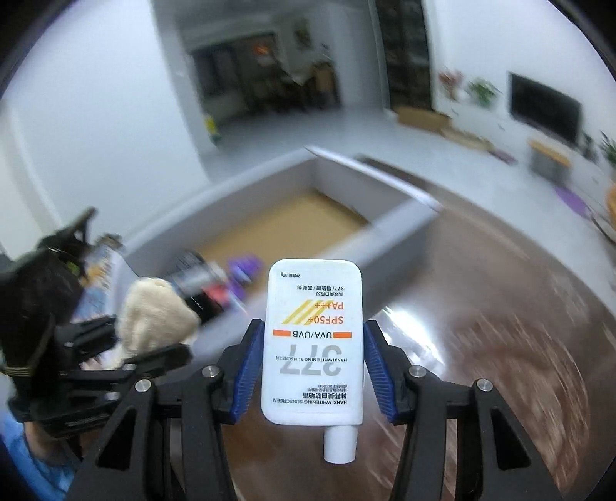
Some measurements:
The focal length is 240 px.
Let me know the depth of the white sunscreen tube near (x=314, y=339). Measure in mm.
Close to 107 millimetres.

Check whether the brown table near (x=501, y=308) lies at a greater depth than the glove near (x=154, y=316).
Yep

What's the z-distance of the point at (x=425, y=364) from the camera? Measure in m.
Close to 0.249 metres.

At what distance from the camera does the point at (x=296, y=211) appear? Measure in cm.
49.3 centimetres, roughly.

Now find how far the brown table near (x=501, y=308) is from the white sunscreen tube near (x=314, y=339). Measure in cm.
Roughly 32.8 centimetres in a straight line.

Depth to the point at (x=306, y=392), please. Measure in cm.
9.7 centimetres.

